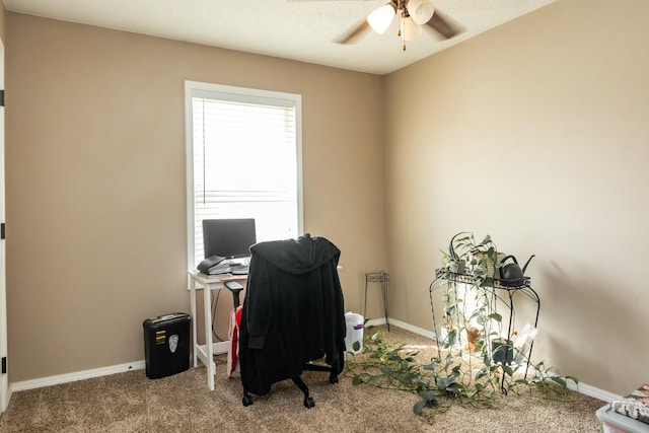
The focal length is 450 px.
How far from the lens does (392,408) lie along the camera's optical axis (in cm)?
269

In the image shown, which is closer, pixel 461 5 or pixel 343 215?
pixel 461 5

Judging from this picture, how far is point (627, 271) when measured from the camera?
269 centimetres

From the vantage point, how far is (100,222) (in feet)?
10.9

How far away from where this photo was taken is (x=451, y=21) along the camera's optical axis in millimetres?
2449

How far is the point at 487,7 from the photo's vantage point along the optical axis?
121 inches

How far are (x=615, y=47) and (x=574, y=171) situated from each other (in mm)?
767

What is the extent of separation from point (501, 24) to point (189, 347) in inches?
132

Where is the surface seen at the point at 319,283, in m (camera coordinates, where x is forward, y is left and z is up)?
(2.82, 0.03, -0.42)

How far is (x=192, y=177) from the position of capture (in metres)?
3.64

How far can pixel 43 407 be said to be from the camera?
2807 millimetres

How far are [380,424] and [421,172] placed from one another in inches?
94.2

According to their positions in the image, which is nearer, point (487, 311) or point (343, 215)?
point (487, 311)

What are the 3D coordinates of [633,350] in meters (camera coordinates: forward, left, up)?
(2.67, -1.81, -0.79)

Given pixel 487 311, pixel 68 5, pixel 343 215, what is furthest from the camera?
pixel 343 215

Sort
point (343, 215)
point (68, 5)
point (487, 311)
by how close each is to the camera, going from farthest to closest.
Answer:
1. point (343, 215)
2. point (487, 311)
3. point (68, 5)

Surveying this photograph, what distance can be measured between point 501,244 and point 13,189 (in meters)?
3.49

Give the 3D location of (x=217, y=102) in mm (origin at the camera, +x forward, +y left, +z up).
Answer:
(3795, 893, 948)

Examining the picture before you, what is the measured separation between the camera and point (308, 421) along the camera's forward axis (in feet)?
8.41

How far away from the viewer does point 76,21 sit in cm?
324

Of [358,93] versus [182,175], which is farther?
[358,93]

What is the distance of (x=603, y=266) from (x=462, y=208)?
1.21 metres

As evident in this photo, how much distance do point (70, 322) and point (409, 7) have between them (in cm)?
302
